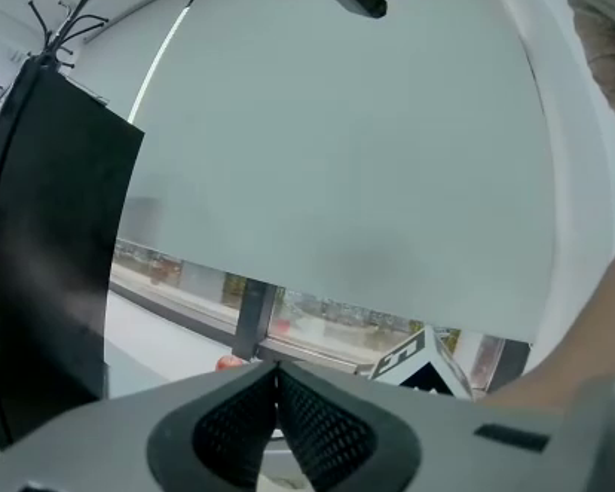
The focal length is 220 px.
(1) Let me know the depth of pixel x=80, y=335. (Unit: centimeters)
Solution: Along the camera's viewing axis, pixel x=80, y=335 is 42.3 cm out.
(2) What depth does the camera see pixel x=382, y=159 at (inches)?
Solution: The estimated depth of pixel x=382, y=159 from the camera is 24.8 in.
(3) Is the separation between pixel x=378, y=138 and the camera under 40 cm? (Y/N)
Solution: N
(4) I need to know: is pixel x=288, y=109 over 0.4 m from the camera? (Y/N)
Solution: Y
